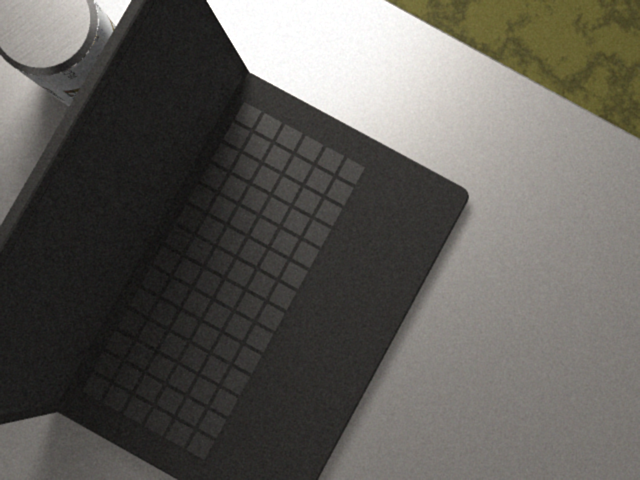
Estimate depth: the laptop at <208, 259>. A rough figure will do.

About 23 in.

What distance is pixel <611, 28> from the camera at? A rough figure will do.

About 58 in.

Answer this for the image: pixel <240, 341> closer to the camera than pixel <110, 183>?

No.

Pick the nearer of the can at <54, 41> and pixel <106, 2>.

The can at <54, 41>.

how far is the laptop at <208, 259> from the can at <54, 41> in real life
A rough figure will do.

About 8 in.

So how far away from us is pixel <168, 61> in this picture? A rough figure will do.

About 18 in.

